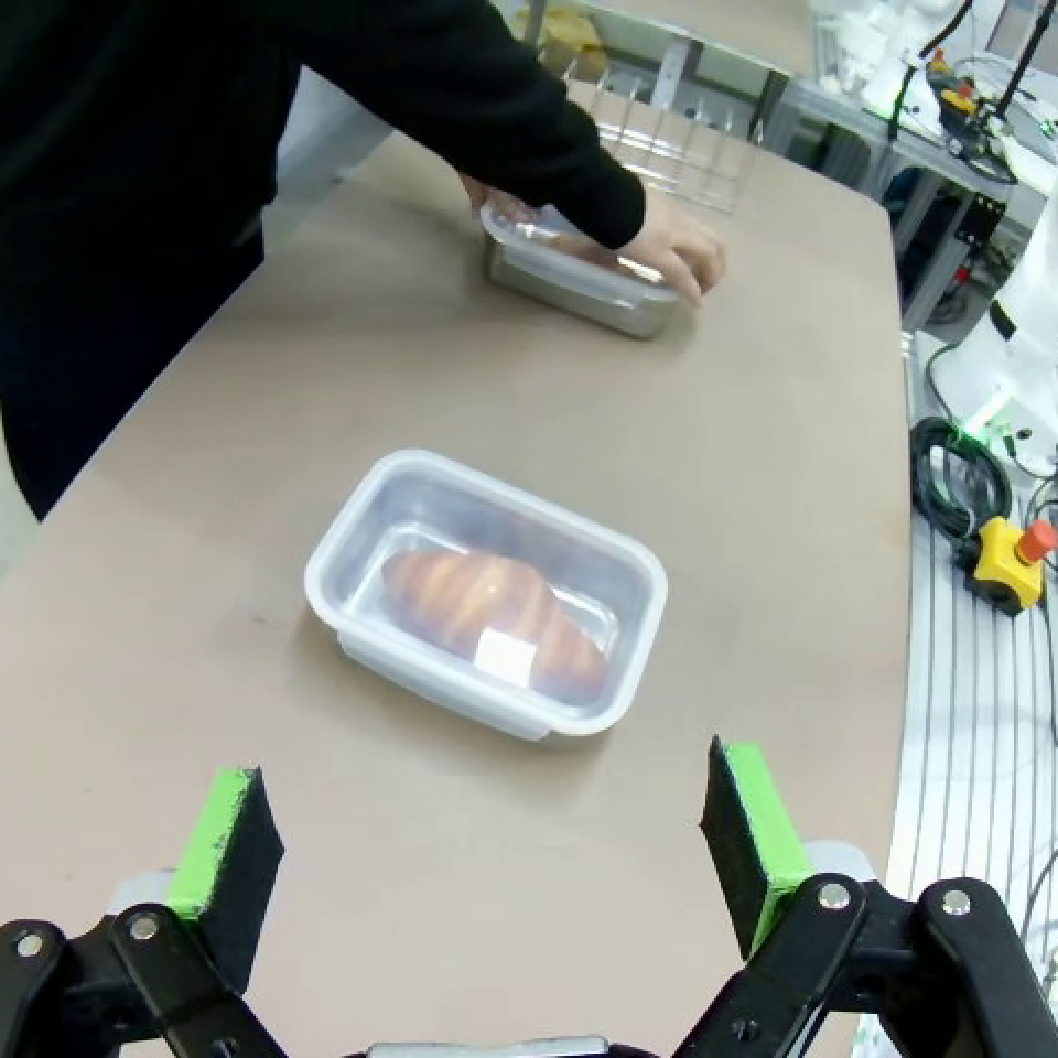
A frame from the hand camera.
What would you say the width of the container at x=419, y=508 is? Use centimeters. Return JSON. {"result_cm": 13.8}
